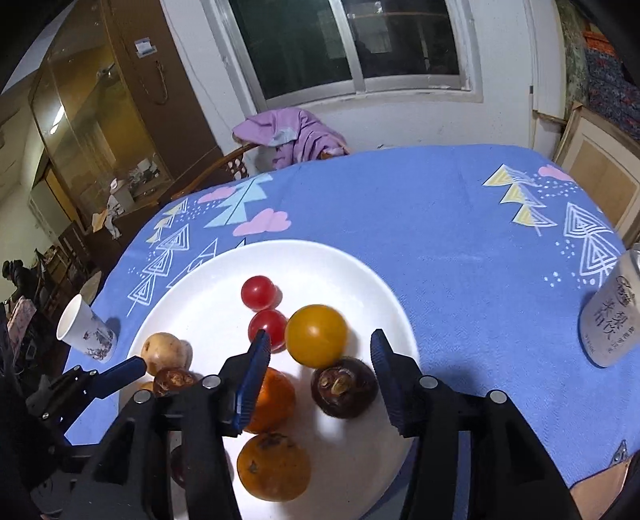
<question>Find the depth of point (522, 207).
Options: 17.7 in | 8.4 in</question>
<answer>8.4 in</answer>
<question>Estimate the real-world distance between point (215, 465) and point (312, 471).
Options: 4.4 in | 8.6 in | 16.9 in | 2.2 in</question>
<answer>4.4 in</answer>
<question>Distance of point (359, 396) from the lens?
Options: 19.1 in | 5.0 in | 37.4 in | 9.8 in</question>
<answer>5.0 in</answer>
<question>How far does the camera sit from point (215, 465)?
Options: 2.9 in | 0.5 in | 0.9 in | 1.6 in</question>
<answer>1.6 in</answer>
